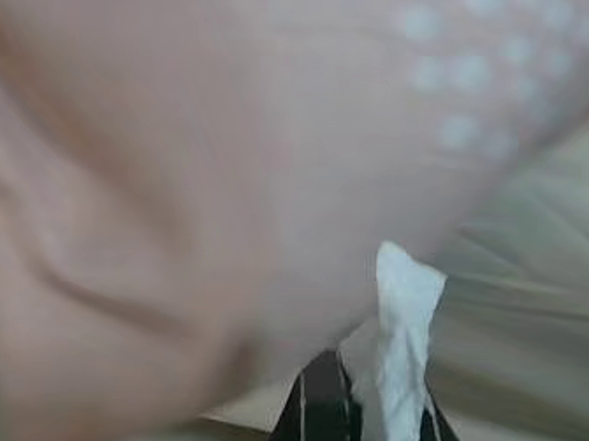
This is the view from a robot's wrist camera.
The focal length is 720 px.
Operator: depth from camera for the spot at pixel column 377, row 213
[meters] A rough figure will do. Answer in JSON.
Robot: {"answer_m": 0.15}
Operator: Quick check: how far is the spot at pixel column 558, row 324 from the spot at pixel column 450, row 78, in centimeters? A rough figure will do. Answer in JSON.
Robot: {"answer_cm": 14}
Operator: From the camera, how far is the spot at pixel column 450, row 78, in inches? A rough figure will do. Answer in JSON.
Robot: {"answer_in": 6}
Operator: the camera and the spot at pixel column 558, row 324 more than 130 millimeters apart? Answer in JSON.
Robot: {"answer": true}
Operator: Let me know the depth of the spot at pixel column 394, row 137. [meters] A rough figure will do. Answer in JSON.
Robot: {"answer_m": 0.14}
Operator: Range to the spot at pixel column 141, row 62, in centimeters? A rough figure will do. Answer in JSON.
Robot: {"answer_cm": 15}
